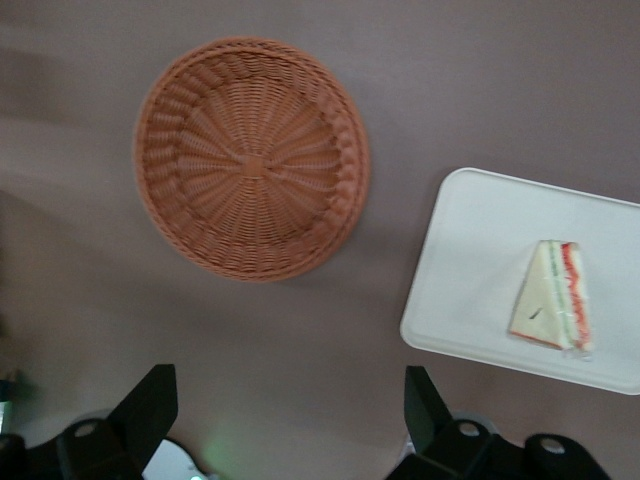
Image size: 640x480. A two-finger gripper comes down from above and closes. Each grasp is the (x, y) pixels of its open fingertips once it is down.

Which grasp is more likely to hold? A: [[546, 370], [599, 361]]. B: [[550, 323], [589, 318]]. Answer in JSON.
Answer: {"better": "B", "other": "misses"}

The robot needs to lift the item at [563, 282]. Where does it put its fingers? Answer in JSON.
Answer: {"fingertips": [[549, 318], [595, 306]]}

